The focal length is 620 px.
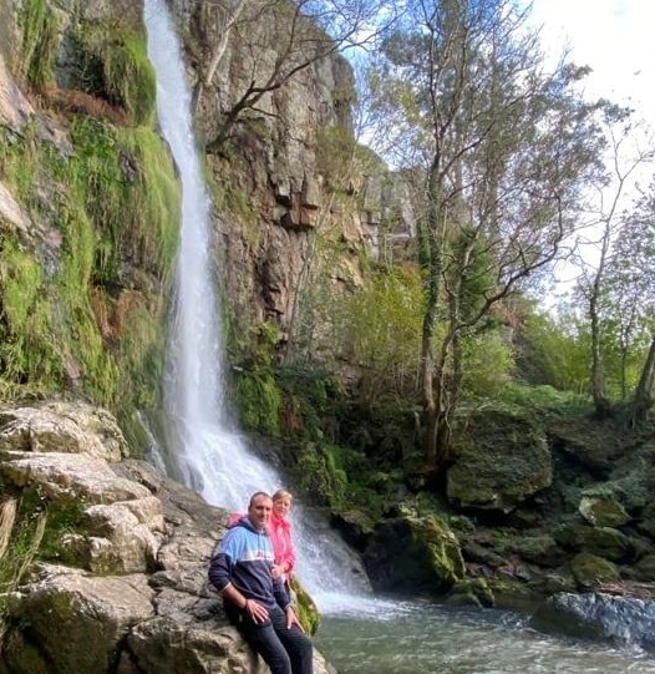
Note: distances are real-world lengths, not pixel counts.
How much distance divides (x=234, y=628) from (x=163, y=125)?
1531 centimetres

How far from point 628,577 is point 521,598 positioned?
2.05 meters

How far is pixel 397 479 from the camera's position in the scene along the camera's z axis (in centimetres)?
1528

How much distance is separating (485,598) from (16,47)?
1263 cm

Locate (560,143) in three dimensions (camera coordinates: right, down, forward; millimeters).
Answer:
(6174, -5116, 17451)

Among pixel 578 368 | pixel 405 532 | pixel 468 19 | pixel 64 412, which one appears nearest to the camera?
pixel 64 412

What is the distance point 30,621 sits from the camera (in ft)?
11.0

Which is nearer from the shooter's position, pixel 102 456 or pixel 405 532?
pixel 102 456

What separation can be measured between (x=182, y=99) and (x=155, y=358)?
988cm

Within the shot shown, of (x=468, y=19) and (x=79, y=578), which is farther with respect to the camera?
(x=468, y=19)

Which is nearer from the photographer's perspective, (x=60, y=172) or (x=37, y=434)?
(x=37, y=434)

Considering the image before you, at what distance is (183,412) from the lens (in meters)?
13.0

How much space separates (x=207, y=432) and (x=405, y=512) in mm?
4617

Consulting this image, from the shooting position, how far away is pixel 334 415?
17089mm

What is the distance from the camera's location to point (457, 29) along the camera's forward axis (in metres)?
15.5

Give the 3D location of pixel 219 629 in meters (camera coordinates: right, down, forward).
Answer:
(-0.60, 1.63, 3.31)

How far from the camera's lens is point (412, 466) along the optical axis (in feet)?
50.4

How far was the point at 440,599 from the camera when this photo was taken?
1109 centimetres

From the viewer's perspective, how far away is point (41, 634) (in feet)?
10.9

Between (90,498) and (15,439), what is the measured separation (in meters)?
1.05

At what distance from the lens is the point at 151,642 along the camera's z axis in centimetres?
321

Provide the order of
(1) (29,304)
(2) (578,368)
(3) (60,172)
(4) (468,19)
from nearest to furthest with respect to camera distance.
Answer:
1. (1) (29,304)
2. (3) (60,172)
3. (4) (468,19)
4. (2) (578,368)

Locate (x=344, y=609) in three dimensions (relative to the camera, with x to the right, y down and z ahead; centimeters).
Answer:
(26, 430, 958)
